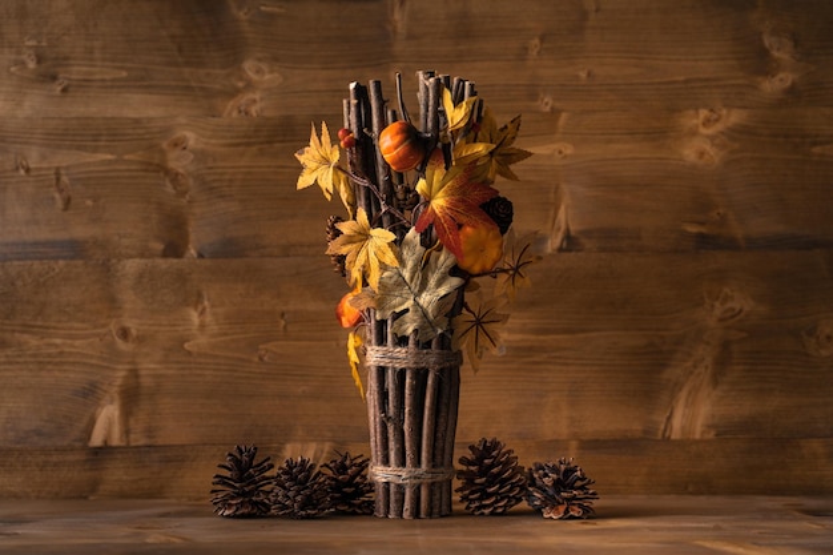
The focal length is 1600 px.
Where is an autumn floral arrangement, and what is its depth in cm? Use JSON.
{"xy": [419, 268], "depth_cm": 114.5}
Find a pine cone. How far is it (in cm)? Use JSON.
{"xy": [491, 479], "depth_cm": 121.2}
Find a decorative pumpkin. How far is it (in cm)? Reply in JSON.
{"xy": [481, 248], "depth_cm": 114.3}
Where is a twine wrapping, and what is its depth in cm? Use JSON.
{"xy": [411, 358], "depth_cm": 115.4}
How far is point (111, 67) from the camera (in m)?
1.358
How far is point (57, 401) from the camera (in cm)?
134.1
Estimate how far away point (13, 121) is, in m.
1.355
